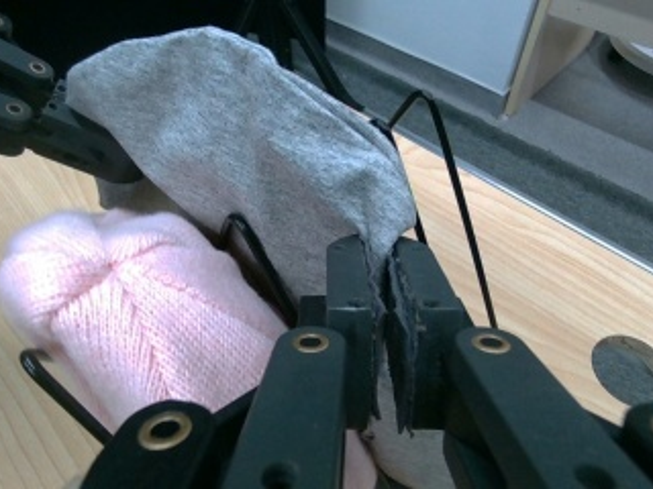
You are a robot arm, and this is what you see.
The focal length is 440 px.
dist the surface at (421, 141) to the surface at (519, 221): 100 centimetres.
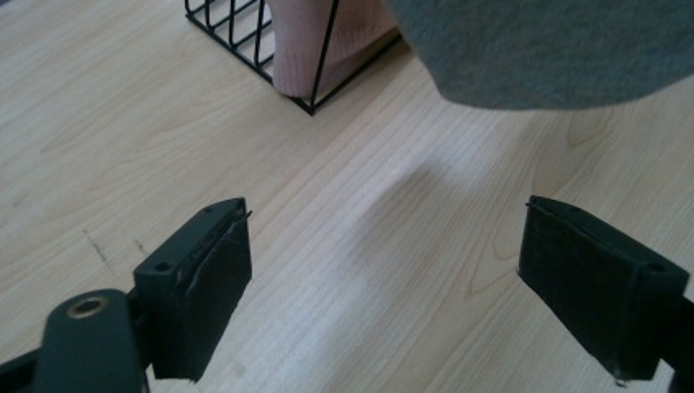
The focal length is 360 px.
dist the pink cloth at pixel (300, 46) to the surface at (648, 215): 24 centimetres.
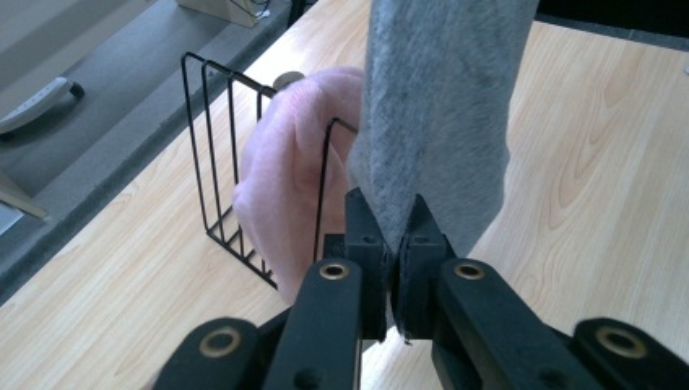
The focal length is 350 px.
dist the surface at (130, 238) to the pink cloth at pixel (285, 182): 30 centimetres.
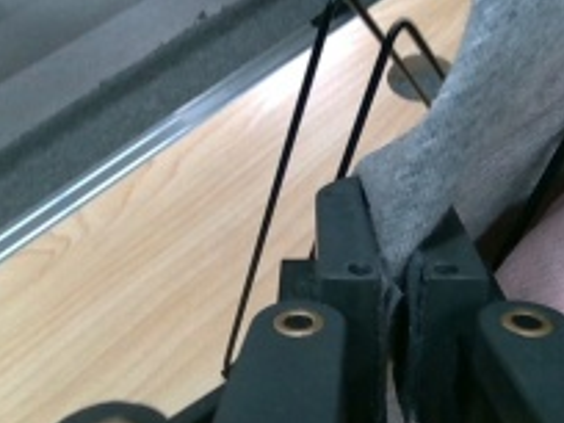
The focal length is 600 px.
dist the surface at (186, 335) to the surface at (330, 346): 27 centimetres.
